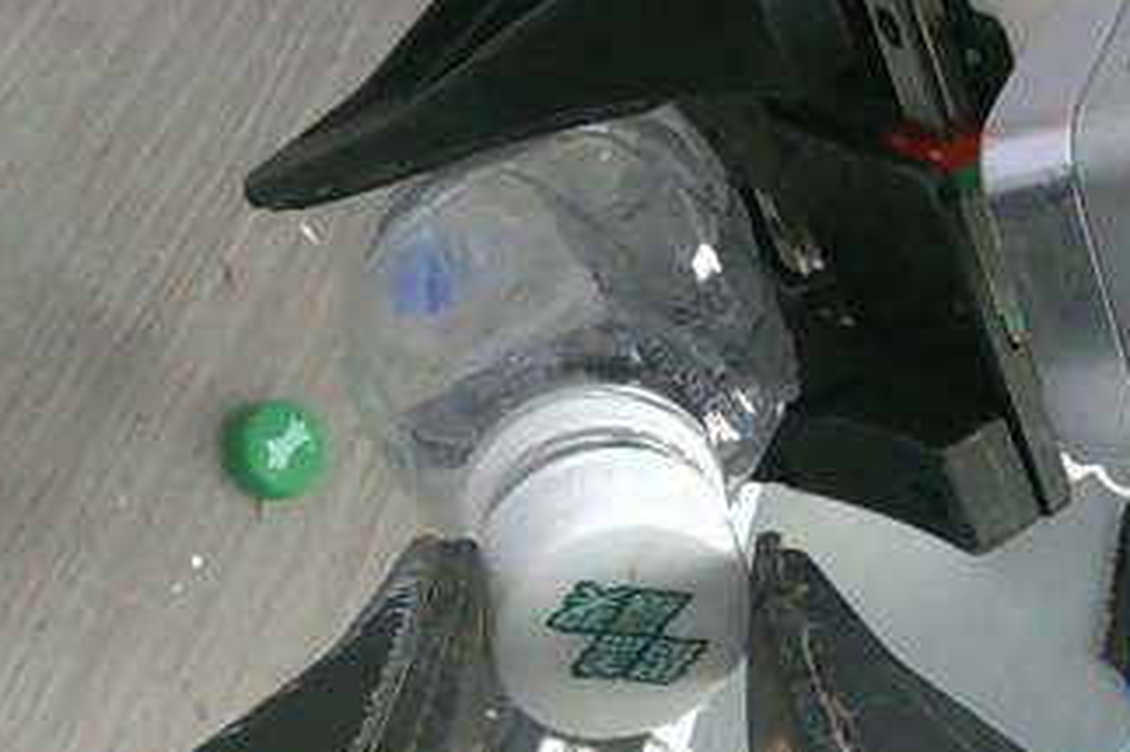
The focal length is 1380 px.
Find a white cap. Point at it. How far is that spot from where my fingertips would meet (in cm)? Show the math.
Where the fingertips would meet: pixel (612, 560), depth ≈ 14.9 cm
White cap: pixel (596, 515), depth ≈ 13.7 cm
Forward = object depth - fingertip depth = 13.7 - 14.9 = -1.2 cm
Right of the fingertips ≈ -0.1 cm
Down from the fingertips ≈ -0.6 cm
Straight-line distance = √(forward² + right² + down²) = √((-1.2)² + (-0.1)² + (-0.6)²) = 1.3 cm
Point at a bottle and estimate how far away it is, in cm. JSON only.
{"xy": [565, 348], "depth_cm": 18.3}
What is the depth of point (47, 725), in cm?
36.3
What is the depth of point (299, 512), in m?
0.430
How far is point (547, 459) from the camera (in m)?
0.148
